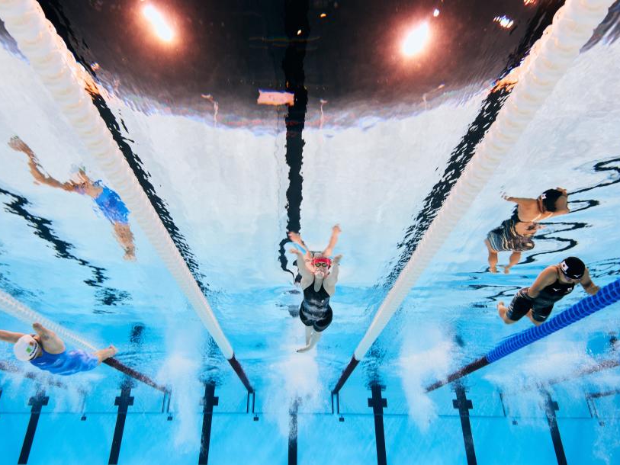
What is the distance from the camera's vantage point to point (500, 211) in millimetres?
5448

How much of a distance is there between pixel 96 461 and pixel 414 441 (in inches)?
551

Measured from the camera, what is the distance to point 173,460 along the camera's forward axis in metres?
16.0

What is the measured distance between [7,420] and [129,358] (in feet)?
31.1

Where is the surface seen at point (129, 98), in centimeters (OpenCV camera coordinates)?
(-168, -124, 346)

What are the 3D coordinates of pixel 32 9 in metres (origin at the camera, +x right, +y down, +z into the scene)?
(-1.37, -1.10, 1.82)

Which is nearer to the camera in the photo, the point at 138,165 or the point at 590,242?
the point at 138,165

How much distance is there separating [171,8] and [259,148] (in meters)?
1.62

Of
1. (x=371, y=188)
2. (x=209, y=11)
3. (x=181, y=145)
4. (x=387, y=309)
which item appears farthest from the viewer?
(x=387, y=309)

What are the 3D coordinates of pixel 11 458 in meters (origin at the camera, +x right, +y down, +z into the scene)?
(-13.19, 10.00, 16.33)

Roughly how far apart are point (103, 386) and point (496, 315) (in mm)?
16085

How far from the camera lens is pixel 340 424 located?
54.0ft

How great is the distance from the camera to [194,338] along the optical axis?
1136cm

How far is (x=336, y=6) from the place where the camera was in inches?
107

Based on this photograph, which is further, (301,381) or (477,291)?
(301,381)

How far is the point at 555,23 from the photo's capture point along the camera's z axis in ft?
6.93

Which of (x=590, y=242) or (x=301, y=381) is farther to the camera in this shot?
(x=301, y=381)

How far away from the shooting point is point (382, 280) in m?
7.65

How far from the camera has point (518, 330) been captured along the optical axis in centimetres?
1135

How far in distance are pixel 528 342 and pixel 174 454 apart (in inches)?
611

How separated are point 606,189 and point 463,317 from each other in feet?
18.7

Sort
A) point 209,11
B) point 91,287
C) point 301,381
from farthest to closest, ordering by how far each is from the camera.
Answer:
point 301,381, point 91,287, point 209,11

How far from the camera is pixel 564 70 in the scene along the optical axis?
6.98 ft
